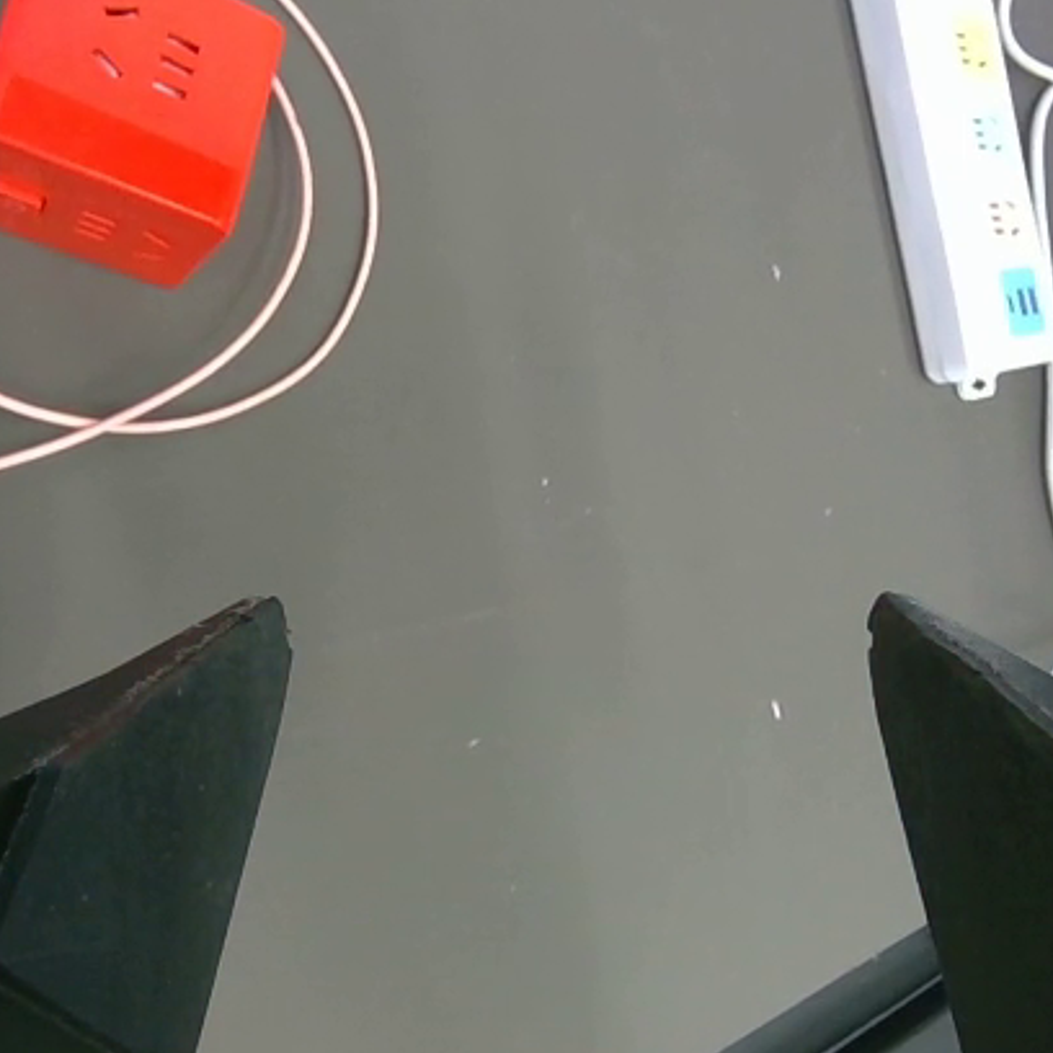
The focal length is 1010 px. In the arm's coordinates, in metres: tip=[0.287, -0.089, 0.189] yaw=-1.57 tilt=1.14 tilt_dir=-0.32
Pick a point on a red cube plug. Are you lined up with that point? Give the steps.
Red cube plug: pixel (122, 101)
Where the gripper would land if lowered straight down: (237, 643)
Offset right in the picture: about -0.052 m
Offset up in the picture: about 0.122 m
Picture right, in the arm's axes = (cos(yaw), sin(yaw)) = (cos(-1.57), sin(-1.57)) = (0.001, -1.000)
Picture up, in the arm's axes = (-sin(yaw), cos(yaw)) = (1.000, 0.001)
Move = offset right * picture right + offset up * picture up = -0.052 * (0.001, -1.000) + 0.122 * (1.000, 0.001) = (0.122, 0.052) m
New position = tip + move = (0.287, -0.089) + (0.122, 0.052) = (0.409, -0.037) m
Length of the move = sqrt(0.122^2 + 0.052^2) = 0.133 m
Lined up (within 0.02 m)? 0.133 >= 0.02, so no
